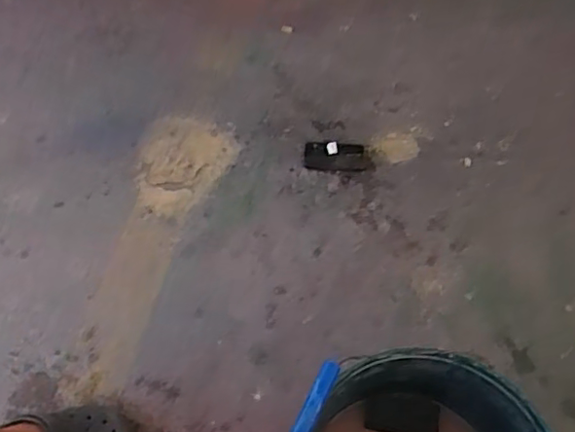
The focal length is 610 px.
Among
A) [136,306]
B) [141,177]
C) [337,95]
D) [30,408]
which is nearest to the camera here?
[30,408]

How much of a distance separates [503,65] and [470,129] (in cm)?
19.5

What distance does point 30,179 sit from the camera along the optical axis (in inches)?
50.78

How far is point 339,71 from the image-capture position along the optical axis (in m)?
1.435

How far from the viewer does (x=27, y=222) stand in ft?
4.026

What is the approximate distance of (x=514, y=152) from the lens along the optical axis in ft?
4.582

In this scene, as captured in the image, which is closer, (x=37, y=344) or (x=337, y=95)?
(x=37, y=344)

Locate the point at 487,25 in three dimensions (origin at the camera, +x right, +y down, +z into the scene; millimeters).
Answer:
(488, -463, 1490)

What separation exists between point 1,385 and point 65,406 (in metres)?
0.121

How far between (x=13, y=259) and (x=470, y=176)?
97.6 cm

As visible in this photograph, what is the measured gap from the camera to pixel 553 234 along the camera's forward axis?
126.9 cm

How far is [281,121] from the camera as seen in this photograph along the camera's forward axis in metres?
1.444

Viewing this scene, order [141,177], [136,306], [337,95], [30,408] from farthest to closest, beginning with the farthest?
1. [337,95]
2. [141,177]
3. [136,306]
4. [30,408]

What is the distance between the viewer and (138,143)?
1331 millimetres

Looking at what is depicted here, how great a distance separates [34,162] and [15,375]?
1.569ft

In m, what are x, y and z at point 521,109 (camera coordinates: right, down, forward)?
(0.552, -0.252, 1.443)

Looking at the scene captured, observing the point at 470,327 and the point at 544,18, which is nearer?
the point at 470,327

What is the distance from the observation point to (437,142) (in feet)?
4.585

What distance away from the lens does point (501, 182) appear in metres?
1.348

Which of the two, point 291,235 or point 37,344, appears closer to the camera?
point 37,344

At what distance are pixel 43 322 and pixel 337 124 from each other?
2.479ft

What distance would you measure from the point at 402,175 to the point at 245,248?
38.9cm

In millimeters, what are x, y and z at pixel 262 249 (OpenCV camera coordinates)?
(-50, 66, 1199)
